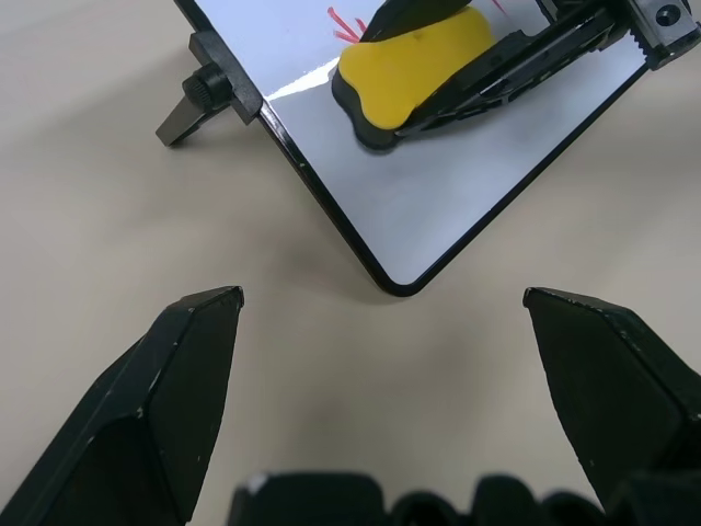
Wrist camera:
- which one closer to camera, the spot at pixel (642, 324) or the spot at pixel (299, 33)?
- The spot at pixel (642, 324)
- Checking: how far is the spot at pixel (323, 83) from my camera right now? (Unit: cm)
- Around 15.3 centimeters
- How far away does the eraser seen at (414, 65) sit from the point where this was shot? (Unit: cm)
- Around 14.6 centimeters
